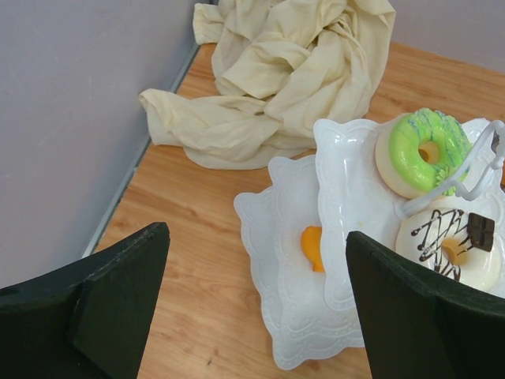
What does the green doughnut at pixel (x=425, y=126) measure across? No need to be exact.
59 millimeters
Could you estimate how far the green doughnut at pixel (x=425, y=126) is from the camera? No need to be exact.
243 millimeters
